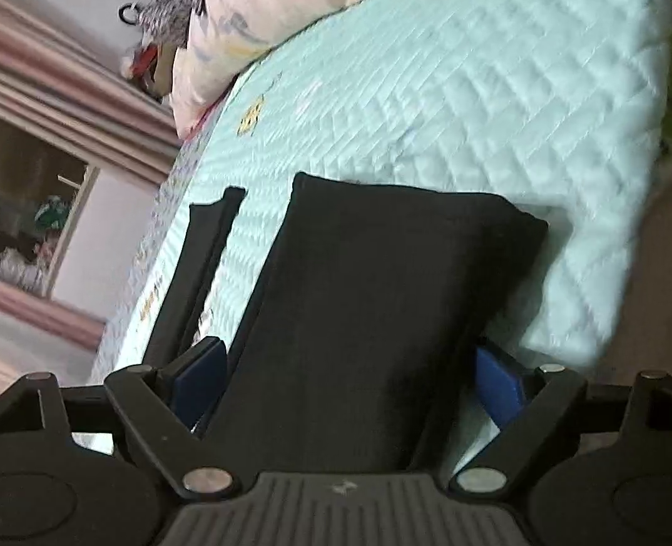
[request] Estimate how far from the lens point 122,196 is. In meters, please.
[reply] It's roughly 2.412 m from the lens.
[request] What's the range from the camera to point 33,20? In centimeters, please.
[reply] Looks like 189.8 cm.
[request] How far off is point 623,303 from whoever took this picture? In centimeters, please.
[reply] Estimated at 12.7 cm.
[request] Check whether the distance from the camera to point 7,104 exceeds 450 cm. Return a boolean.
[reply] false
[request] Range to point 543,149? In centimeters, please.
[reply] 16.4 cm.
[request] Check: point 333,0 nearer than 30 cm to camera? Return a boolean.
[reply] false
